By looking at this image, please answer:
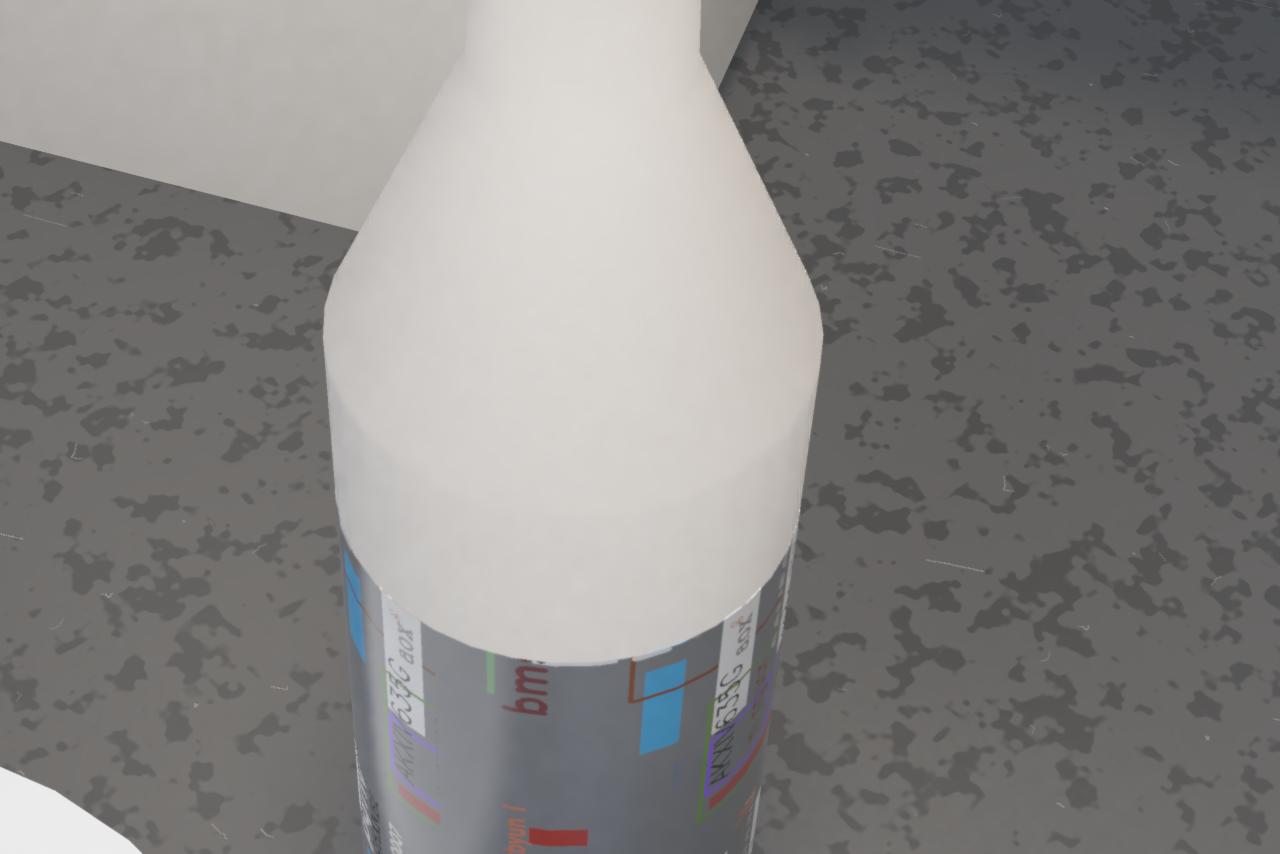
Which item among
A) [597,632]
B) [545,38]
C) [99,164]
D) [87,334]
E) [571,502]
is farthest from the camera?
[99,164]

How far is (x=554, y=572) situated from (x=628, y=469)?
2.2cm

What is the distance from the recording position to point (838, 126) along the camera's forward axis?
684mm

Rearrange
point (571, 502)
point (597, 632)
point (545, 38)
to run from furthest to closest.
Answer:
point (597, 632)
point (571, 502)
point (545, 38)

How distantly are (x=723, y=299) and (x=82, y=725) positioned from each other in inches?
10.05

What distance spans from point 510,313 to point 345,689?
0.234 m

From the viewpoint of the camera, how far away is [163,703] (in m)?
0.542

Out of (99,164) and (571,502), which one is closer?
(571,502)

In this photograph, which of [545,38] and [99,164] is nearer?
[545,38]

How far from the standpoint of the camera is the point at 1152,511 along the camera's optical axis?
59.3 cm

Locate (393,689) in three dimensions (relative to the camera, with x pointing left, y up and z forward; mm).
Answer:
(40, -43, 395)

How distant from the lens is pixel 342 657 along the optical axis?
1.814 feet

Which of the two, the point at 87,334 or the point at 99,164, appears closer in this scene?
the point at 87,334

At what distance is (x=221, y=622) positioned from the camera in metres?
0.558

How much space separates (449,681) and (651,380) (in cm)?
7.1

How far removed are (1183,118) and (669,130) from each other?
0.402 m

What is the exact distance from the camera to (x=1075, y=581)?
577mm

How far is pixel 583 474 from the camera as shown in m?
0.340

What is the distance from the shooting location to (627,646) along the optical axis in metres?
0.368

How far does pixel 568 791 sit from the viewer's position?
39.5 centimetres

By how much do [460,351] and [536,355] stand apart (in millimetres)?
11

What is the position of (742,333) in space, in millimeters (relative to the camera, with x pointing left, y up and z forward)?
(-15, 13, 343)

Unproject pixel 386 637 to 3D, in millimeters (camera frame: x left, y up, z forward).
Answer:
(40, -34, 386)
